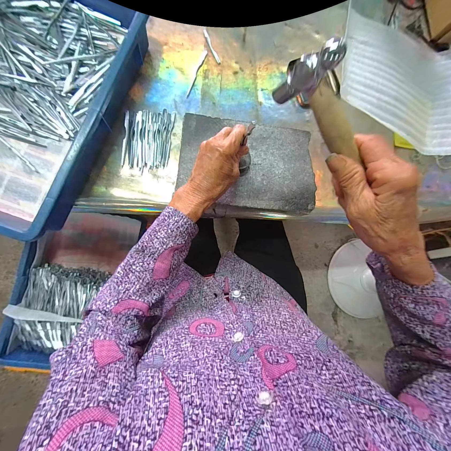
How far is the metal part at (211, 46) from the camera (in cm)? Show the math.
Endpoints: (203, 28), (219, 64)
Physical size ≈ 8.2 cm
Size in the image = √((219 − 203)² + (64 − 28)²) = 39 px
Focal length ≈ 200 px
Distance from the camera = focal length × physical size ÷ size in the image = 200 × 8.2 ÷ 39 = 42.1 cm
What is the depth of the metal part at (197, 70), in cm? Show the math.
Endpoints: (207, 49), (185, 97)
Physical size ≈ 10.3 cm
Size in the image = √((207 − 185)² + (97 − 49)²) = 53 px
Distance from the camera = focal length × physical size ÷ size in the image = 200 × 10.3 ÷ 53 = 38.9 cm
